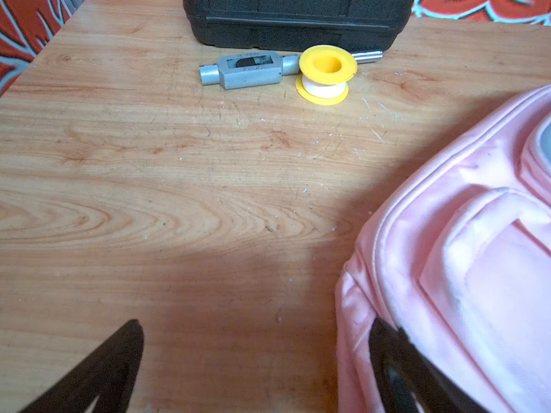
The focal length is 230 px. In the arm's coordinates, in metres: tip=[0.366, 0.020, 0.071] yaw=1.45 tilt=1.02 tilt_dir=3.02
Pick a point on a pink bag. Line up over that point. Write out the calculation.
Pink bag: pixel (494, 276)
Going straight down, the gripper lands at: (252, 339)
Gap right in the picture ≈ 0.141 m
Gap up in the picture ≈ 0.027 m
Picture right, in the arm's axes = (cos(yaw), sin(yaw)) = (cos(1.45), sin(1.45)) = (0.121, 0.993)
Picture up, in the arm's axes = (-sin(yaw), cos(yaw)) = (-0.993, 0.121)
Move = gap right × picture right + gap up × picture up = 0.141 × (0.121, 0.993) + 0.027 × (-0.993, 0.121) = (-0.010, 0.143) m
Goal = tip + move = (0.366, 0.020) + (-0.010, 0.143) = (0.356, 0.163) m
Distance to move = √((-0.010)² + 0.143²) = 0.143 m
Lined up before the move (within 0.02 m)? 0.143 ≥ 0.02, so no
